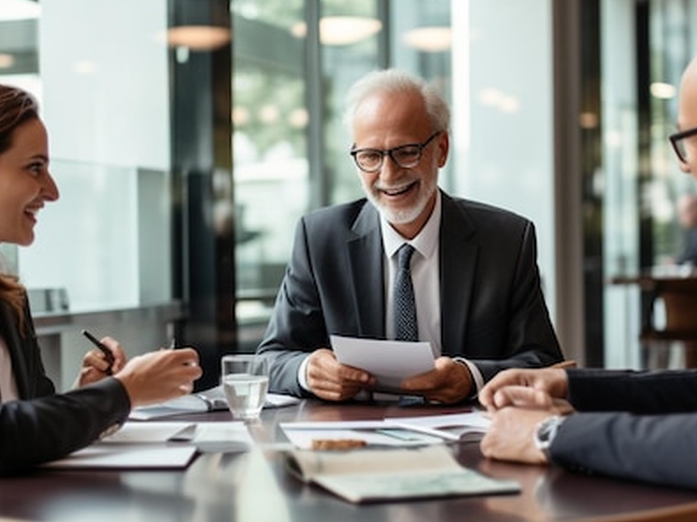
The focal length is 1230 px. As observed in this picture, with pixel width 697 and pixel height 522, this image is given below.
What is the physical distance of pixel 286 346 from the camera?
2863 mm

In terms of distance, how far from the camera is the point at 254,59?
17.2 feet

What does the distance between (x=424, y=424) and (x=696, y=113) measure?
714mm

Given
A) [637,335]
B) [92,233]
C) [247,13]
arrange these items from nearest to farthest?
[92,233], [247,13], [637,335]

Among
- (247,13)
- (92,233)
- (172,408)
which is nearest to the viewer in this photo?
(172,408)

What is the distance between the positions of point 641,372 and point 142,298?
8.61 feet

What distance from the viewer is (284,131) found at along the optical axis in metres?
5.52

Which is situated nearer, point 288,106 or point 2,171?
point 2,171

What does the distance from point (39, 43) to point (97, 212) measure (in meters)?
0.63

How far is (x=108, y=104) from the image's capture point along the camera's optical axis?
4.38m

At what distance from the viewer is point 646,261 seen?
35.1 feet

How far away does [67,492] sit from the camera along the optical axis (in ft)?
5.24

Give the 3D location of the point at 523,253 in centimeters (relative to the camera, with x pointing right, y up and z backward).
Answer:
(41, 2, -289)

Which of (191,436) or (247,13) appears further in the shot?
(247,13)

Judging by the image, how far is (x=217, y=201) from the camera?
15.1 feet

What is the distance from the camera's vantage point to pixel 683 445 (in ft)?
5.17

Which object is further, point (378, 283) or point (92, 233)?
point (92, 233)

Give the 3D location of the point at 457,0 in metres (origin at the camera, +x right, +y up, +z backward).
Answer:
(0.59, 1.40, -6.59)

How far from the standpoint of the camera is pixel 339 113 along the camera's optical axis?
5.92 m

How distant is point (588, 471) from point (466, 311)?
1161mm

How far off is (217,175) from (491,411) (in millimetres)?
2693

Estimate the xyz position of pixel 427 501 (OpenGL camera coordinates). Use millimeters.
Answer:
(98, -296, -1506)

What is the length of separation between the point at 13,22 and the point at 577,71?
11.4 feet
